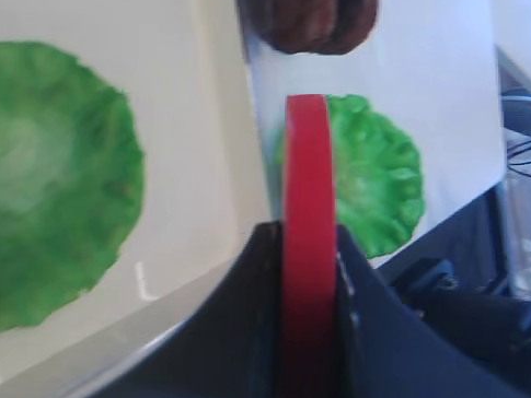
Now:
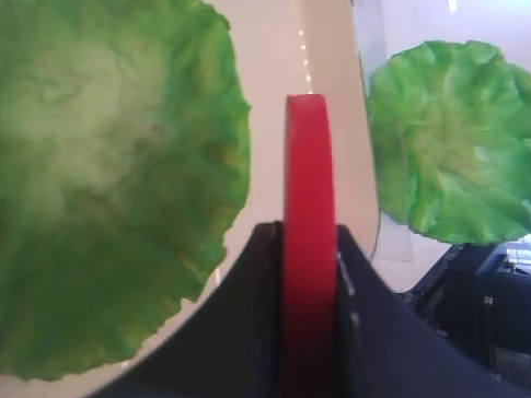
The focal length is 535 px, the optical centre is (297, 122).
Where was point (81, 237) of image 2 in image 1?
[7, 242]
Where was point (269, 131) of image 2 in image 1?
[180, 169]
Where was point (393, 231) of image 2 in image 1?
hidden
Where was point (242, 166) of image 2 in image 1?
[136, 196]
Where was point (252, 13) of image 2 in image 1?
[165, 83]
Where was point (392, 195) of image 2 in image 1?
hidden
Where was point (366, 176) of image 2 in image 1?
[264, 203]
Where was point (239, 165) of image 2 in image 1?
[133, 196]
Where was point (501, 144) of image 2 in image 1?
[377, 179]
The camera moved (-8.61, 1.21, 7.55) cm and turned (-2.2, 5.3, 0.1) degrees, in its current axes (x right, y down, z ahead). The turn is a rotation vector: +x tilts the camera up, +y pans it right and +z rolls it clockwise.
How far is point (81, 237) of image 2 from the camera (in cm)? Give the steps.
In image 1: (7, 242)
Lens distortion: small
With the camera's turn undone = (7, 242) rotated by (2.2, -5.3, -0.1) degrees = (-58, 227)
Parallax in x = -58 − 81 = -139 px
Pixels from centre = -58 − 297 = -355 px
Depth = (focal length × move right − pixels from centre × move ahead) ÷ parallax = (535 × (-8.61) − (-355) × 7.55) ÷ (-139) = (-4606.35 − (-2680.25)) ÷ (-139) = -1926.1 ÷ (-139) = 13.9 cm
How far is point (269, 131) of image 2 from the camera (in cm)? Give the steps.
In image 1: (180, 169)
Lens distortion: small
With the camera's turn undone = (180, 169) rotated by (2.2, -5.3, -0.1) degrees = (127, 150)
Parallax in x = 127 − 269 = -142 px
Pixels from centre = 127 − 297 = -170 px
Depth = (focal length × move right − pixels from centre × move ahead) ÷ parallax = (535 × (-8.61) − (-170) × 7.55) ÷ (-142) = (-4606.35 − (-1283.5)) ÷ (-142) = -3322.85 ÷ (-142) = 23.4 cm
